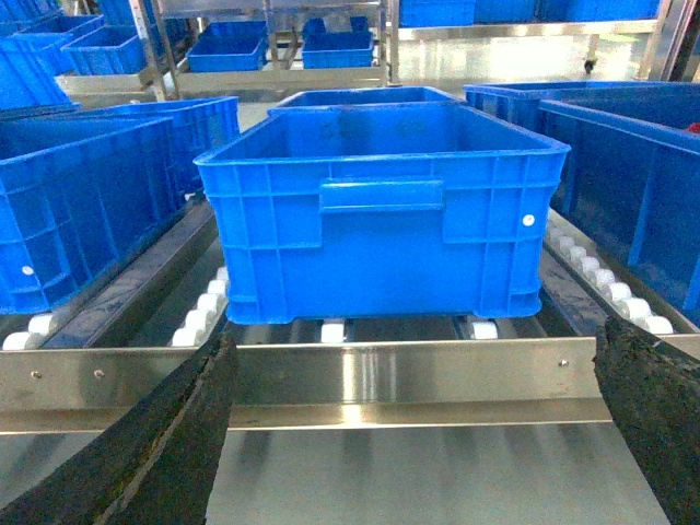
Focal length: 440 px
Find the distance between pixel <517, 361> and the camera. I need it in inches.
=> 14.7 in.
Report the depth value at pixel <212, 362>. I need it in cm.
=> 8.5 cm.
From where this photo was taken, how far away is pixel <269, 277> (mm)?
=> 403 mm.
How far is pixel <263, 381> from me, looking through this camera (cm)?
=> 38.1 cm.
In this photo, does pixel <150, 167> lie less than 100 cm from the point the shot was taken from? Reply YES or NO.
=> YES.
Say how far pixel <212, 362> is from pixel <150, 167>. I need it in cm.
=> 70.7 cm.
